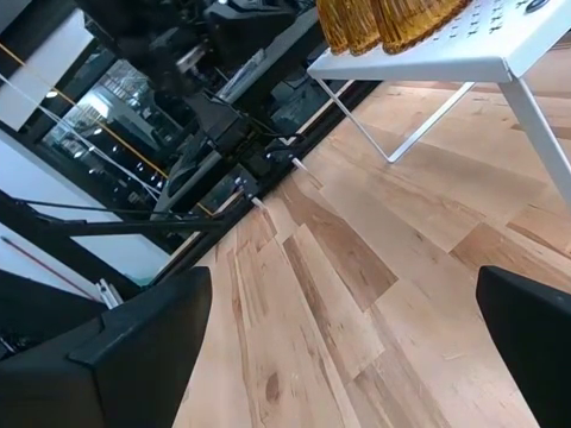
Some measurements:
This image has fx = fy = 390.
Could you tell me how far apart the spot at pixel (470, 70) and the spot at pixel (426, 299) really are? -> 18.6 cm.
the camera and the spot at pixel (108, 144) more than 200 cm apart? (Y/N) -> Y.
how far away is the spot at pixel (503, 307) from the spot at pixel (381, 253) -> 28.8 cm.
